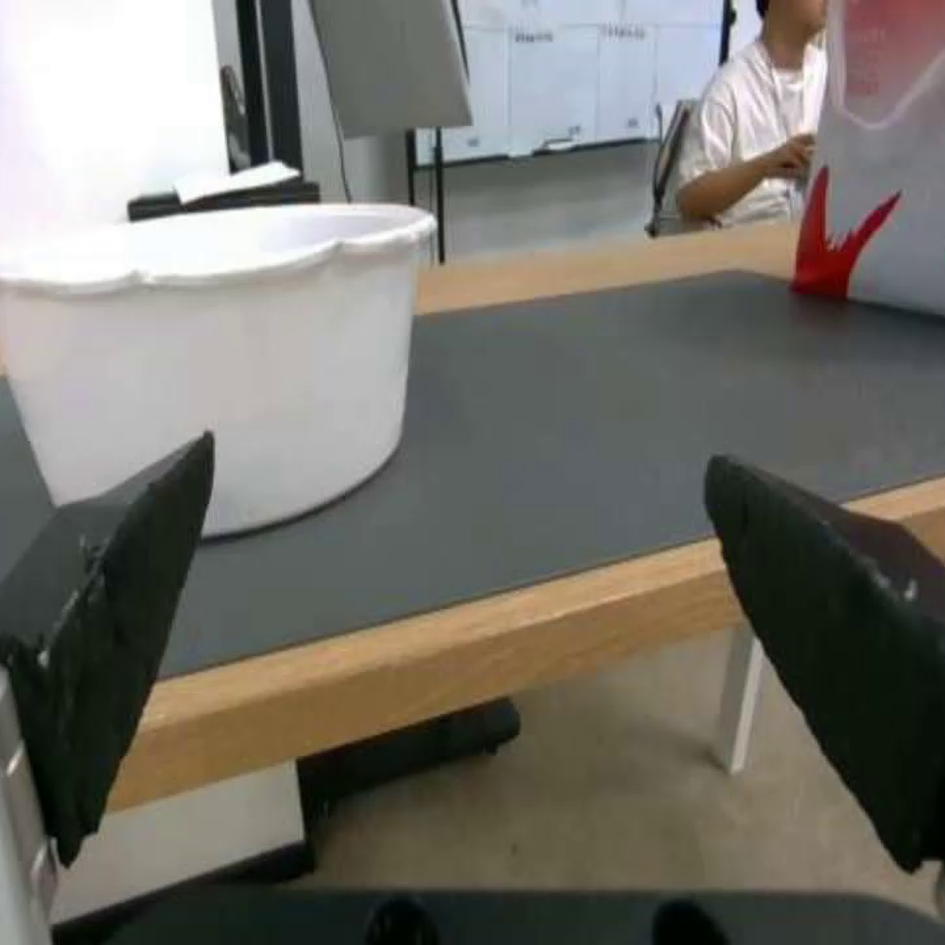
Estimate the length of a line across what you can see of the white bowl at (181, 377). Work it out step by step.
True size ≈ 18.7 cm
Endpoints: (16, 401), (409, 345)
Size in the image = √((409 - 16)² + (401 - 345)²) = 397 px
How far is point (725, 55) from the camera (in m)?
3.093
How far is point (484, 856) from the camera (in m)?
1.123
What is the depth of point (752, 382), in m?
0.433
